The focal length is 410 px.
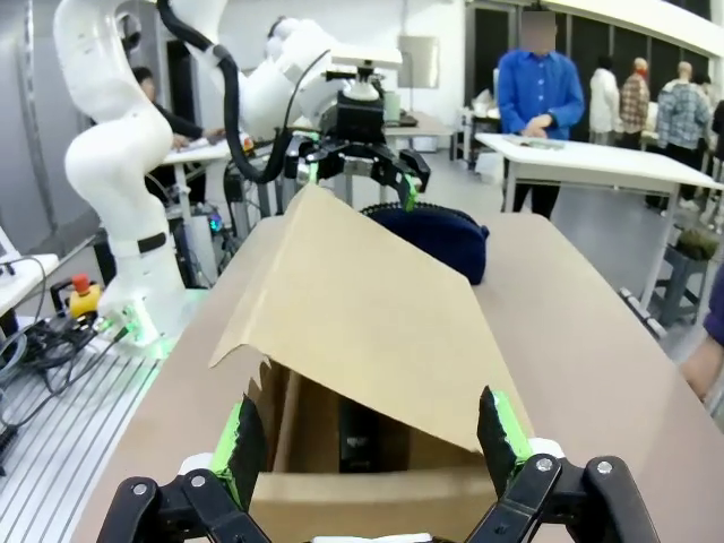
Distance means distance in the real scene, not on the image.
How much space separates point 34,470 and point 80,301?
0.40 m

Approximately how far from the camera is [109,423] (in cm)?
51.1

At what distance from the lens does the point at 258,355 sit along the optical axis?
44.1 centimetres

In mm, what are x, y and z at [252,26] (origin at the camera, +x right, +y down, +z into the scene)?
(-1466, -3391, 4644)

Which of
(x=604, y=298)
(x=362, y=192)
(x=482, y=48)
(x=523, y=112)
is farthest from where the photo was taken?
(x=482, y=48)

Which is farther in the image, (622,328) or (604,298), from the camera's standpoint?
(604,298)

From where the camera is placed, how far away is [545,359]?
41.9 cm

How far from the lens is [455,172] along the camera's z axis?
177.39 inches

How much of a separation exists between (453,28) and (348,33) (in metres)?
1.42

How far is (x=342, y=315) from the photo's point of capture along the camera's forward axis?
0.713ft

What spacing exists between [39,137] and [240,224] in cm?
217.2

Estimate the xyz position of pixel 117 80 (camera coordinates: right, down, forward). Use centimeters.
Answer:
(-40.0, -32.5, 53.2)

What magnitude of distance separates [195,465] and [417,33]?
5867mm

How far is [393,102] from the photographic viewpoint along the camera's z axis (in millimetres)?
1978

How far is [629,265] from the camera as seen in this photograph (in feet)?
8.20

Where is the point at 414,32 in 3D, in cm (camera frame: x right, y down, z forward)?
(69.9, -333.9, 482.2)

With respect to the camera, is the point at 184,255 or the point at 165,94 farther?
the point at 165,94

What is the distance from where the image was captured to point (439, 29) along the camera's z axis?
481.6 centimetres

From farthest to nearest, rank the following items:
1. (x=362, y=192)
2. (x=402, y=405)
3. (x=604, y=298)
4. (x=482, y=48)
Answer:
1. (x=482, y=48)
2. (x=362, y=192)
3. (x=604, y=298)
4. (x=402, y=405)

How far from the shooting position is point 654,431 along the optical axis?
305 millimetres

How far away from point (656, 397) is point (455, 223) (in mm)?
335

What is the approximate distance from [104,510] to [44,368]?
1.620 ft

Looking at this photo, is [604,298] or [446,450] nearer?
[446,450]
